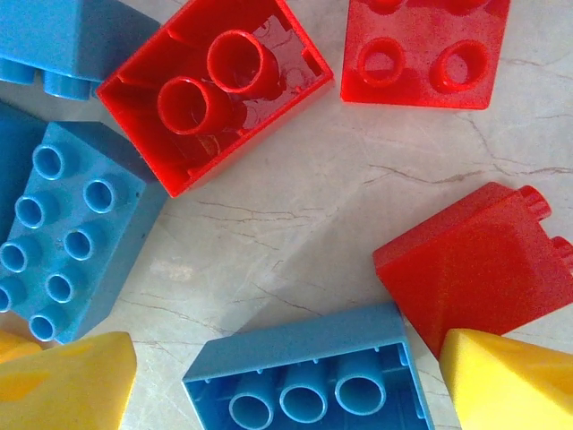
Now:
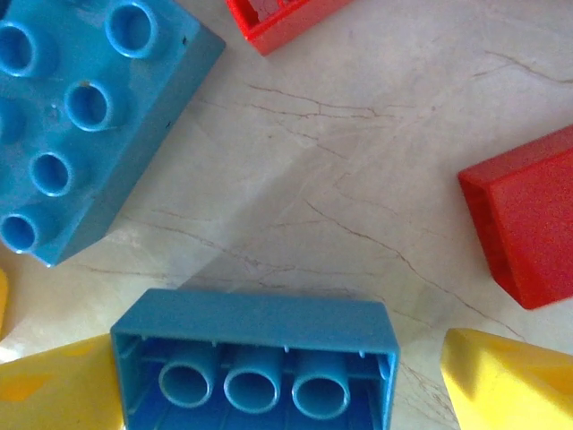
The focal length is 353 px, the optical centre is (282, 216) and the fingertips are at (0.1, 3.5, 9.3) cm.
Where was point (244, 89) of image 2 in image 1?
[196, 204]
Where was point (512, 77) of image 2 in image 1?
[394, 182]
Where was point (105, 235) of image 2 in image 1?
[109, 314]
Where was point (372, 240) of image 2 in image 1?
[308, 310]
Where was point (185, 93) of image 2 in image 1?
[148, 219]
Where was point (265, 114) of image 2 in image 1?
[213, 221]
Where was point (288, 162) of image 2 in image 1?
[235, 255]
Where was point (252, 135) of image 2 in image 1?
[206, 237]
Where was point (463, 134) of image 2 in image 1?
[364, 226]
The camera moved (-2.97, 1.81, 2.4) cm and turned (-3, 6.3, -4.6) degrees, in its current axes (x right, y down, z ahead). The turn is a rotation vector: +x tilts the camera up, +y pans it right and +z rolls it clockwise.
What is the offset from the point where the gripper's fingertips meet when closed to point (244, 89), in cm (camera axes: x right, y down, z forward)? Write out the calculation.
Match in image 1: (196, 204)
Lens distortion: small
Without the rotation = (196, 204) rotated by (3, -6.3, 4.6) degrees = (155, 176)
Disparity in x = 155 - 244 = -89 px
Pixels from centre = 155 - 282 = -127 px
Depth = (focal length · move right - pixels from centre · move ahead) / disparity = (353 · (-2.97) - (-127) · 2.4) / (-89) = (-1048.41 - (-304.8)) / (-89) = -743.61 / (-89) = 8.4 cm
Right of the camera = (x - centre x) · depth / focal length = (244 - 282) · 8.4 / 353 = -0.9 cm
Down from the camera = (y - centre y) · depth / focal length = (89 - 216) · 8.4 / 353 = -3.0 cm
Offset = (right, down, depth) - fingertips = (-0.9, -3.0, 8.4) - (0.1, 3.5, 9.3) = (-1.0, -6.5, -0.9) cm
Would the fingertips close on that exact spot? no
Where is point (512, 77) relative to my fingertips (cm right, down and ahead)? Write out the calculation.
Match in image 1: (394, 182)
Lens distortion: small
Without the rotation = (394, 182) rotated by (3, -6.3, 4.6) degrees = (356, 172)
Disparity in x = 356 - 512 = -156 px
Pixels from centre = 356 - 282 = 74 px
Depth = (focal length · move right - pixels from centre · move ahead) / disparity = (353 · (-2.97) - 74 · 2.4) / (-156) = (-1048.41 - 177.6) / (-156) = -1226.01 / (-156) = 7.9 cm
Right of the camera = (x - centre x) · depth / focal length = (512 - 282) · 7.9 / 353 = 5.1 cm
Down from the camera = (y - centre y) · depth / focal length = (77 - 216) · 7.9 / 353 = -3.1 cm
Offset = (right, down, depth) - fingertips = (5.1, -3.1, 7.9) - (0.1, 3.5, 9.3) = (5.0, -6.6, -1.4) cm
Would the fingertips close on that exact spot? no
